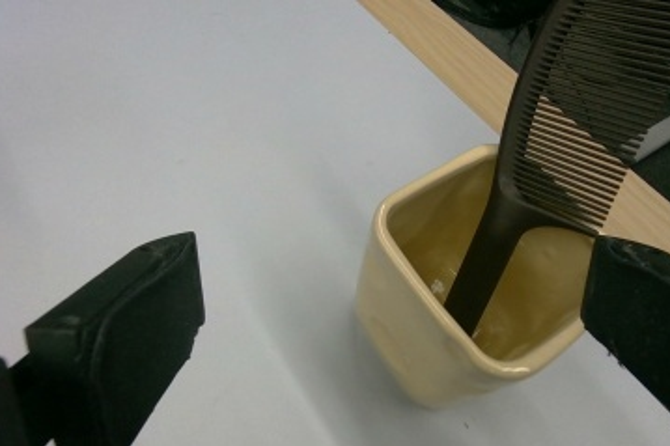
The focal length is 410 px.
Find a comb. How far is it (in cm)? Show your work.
Position in the image: (613, 49)
Endpoints: (506, 119), (621, 182)
Apparent size = sqrt((621 - 506)**2 + (182 - 119)**2) = 131 px
Actual size ~ 5.0 cm
Distance = focal length * actual size / apparent size = 410 * 5.0 / 131 = 15.6 cm
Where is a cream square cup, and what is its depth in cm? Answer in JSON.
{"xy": [446, 364], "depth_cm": 14.8}
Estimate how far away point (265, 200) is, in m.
0.284
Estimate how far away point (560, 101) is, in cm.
15.6
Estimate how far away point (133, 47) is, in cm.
35.1
